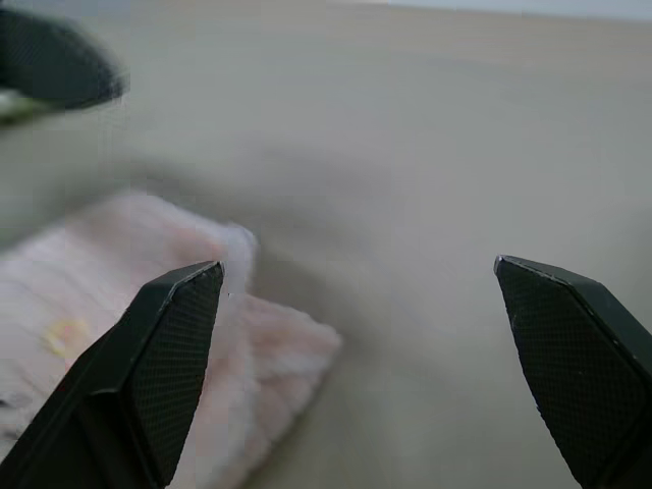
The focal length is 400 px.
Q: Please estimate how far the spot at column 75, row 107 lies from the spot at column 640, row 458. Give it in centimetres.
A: 16
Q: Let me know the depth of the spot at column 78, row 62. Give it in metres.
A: 0.13
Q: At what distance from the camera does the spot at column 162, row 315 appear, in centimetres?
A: 7
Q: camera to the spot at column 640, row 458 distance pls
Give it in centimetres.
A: 6
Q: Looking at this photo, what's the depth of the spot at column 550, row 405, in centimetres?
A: 8
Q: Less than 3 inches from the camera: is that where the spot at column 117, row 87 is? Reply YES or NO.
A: NO
